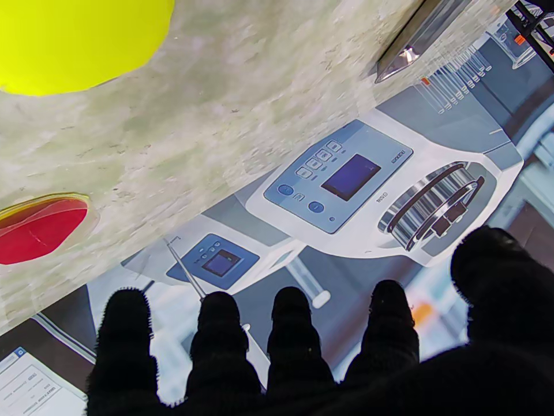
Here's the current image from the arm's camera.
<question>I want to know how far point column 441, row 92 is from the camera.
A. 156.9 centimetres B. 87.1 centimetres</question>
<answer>B.</answer>
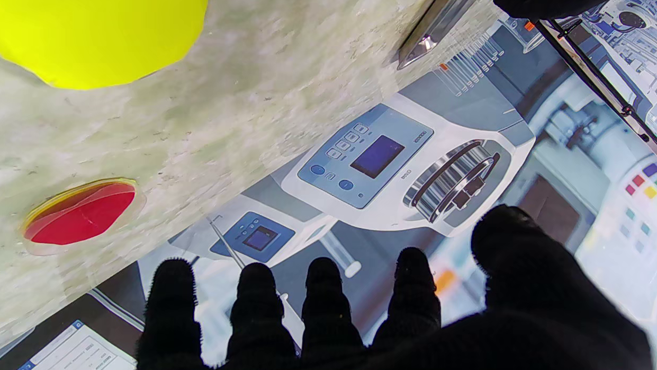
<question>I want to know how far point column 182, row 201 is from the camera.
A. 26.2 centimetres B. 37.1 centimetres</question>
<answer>B.</answer>
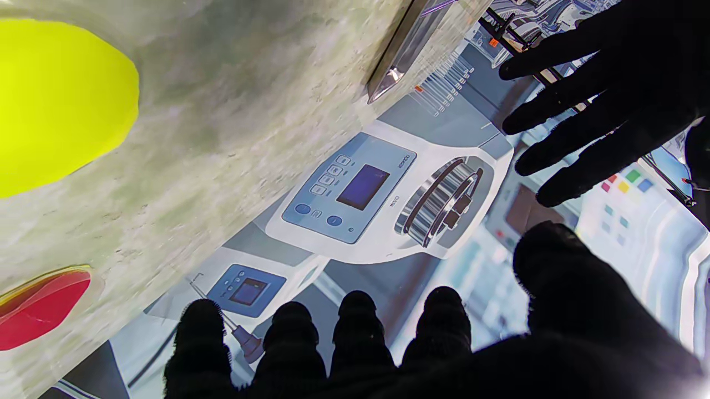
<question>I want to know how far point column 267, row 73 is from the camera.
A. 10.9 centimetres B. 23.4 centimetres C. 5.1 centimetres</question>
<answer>B.</answer>
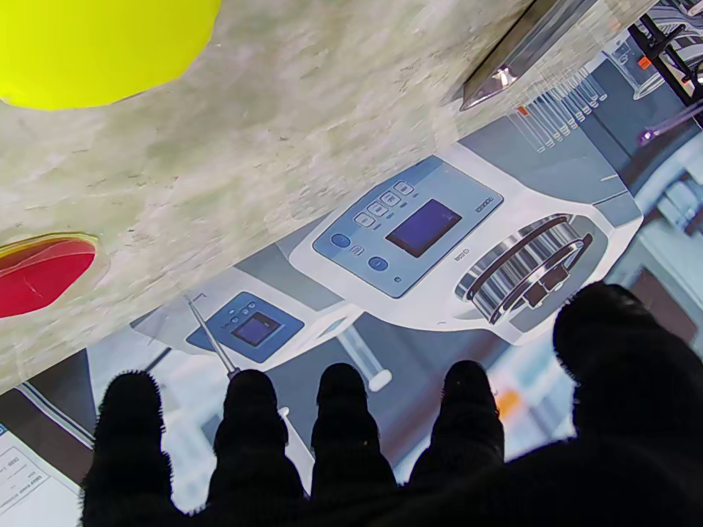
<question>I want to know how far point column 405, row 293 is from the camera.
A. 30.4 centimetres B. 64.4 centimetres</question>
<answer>B.</answer>
